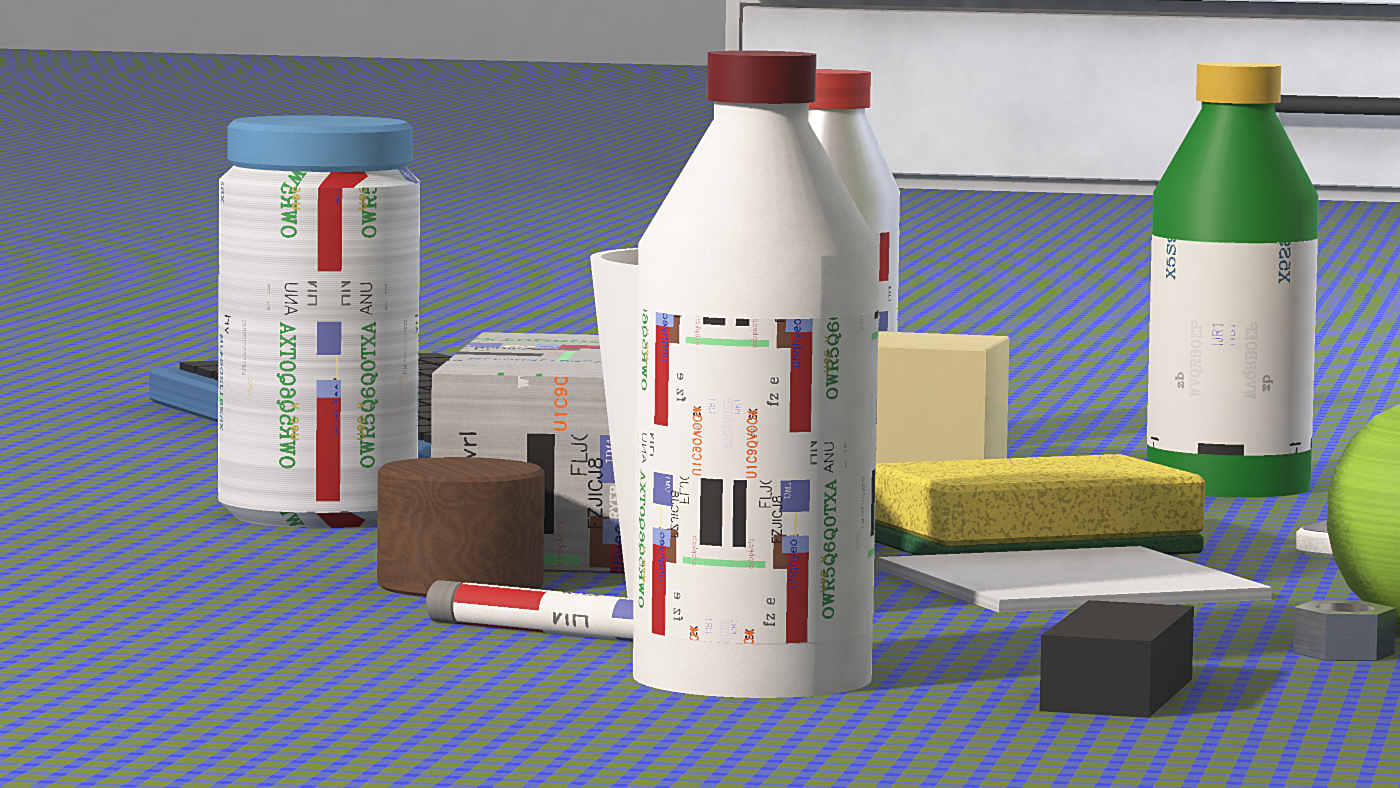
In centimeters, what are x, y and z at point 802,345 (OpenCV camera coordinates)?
(2.8, -1.3, 144.0)

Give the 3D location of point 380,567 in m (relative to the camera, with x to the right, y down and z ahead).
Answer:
(-0.098, 0.053, 1.633)

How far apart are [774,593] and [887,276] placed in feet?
1.704

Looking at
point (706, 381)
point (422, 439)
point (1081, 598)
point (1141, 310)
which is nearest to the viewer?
point (706, 381)

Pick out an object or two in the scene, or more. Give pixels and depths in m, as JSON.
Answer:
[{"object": "nut", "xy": [1344, 630], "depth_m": 1.524}, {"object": "marker", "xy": [531, 610], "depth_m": 1.550}]

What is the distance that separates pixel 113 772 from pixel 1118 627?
0.947 ft

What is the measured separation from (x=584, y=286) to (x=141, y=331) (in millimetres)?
315

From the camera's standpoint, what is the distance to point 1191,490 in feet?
5.686

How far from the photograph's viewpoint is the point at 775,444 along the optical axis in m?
1.441

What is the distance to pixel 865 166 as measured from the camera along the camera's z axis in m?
1.946

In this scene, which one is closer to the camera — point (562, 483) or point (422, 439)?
point (562, 483)

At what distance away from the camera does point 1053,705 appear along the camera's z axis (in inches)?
56.40

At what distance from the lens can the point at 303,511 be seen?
1.760 meters

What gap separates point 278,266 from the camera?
1.752 meters

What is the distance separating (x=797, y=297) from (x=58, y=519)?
16.65 inches

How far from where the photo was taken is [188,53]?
4850 millimetres

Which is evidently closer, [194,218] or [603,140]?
[194,218]

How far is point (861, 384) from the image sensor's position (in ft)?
4.772
